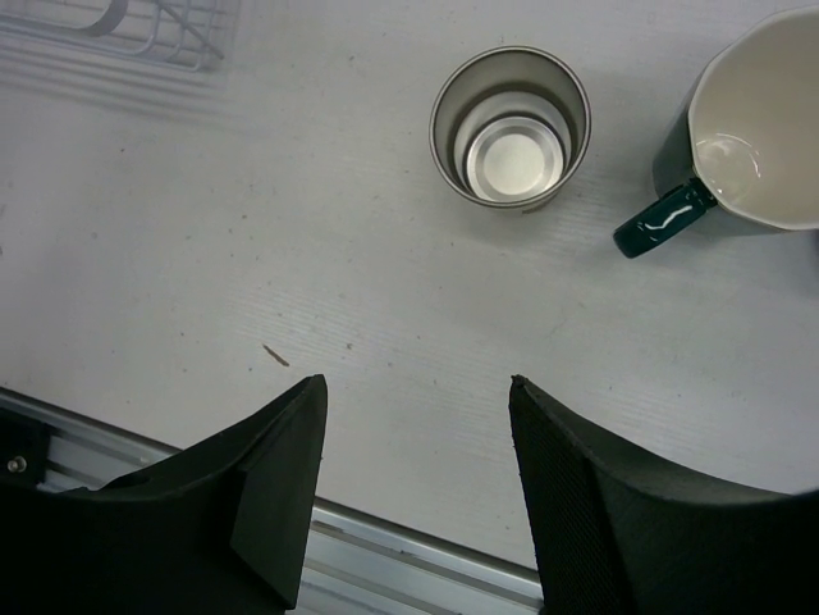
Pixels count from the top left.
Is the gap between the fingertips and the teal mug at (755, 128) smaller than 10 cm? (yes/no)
no
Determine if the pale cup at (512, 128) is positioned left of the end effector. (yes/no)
no
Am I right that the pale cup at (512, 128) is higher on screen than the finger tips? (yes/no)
Yes.
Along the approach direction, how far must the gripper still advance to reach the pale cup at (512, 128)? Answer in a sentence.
The forward offset of the pale cup at (512, 128) from the gripper's fingertips along the tool axis is 21.1 cm.
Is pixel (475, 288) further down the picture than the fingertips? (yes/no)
No.
